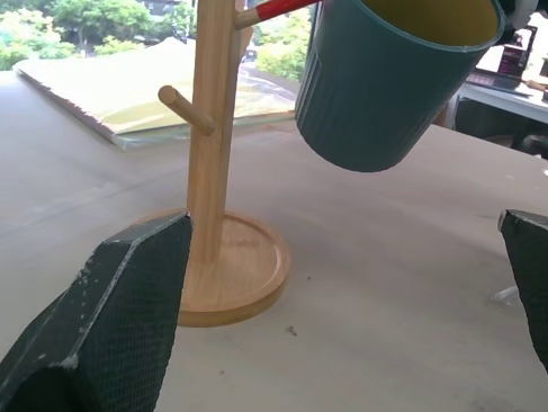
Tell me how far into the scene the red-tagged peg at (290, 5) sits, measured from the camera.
219mm.
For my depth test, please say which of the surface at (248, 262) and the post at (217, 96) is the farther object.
The surface at (248, 262).
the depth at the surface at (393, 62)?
189mm.
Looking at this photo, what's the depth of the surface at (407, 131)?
230mm.
